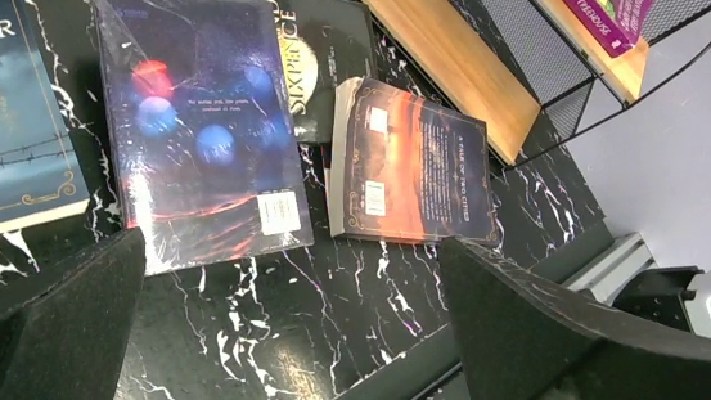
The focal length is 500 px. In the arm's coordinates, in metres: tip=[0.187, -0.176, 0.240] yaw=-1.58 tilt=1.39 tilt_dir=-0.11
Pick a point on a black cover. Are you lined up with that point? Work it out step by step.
Black cover: at (206, 157)
Where the gripper would land if lowered vertically: (122, 355)
Gap right in the image ≈ 0.029 m
Gap up in the image ≈ 0.140 m
Image right, in the arm's axes = (cos(yaw), sin(yaw)) = (cos(-1.58), sin(-1.58)) = (-0.009, -1.000)
Image up, in the arm's axes = (-sin(yaw), cos(yaw)) = (1.000, -0.009)
Move = gap right * image right + gap up * image up = 0.029 * (-0.009, -1.000) + 0.140 * (1.000, -0.009) = (0.140, -0.030) m
Target = tip + move = (0.187, -0.176) + (0.140, -0.030) = (0.327, -0.206) m
Length of the move = sqrt(0.140^2 + (-0.030)^2) = 0.143 m
Lined up (within 0.02 m)? 0.143 >= 0.02, so no
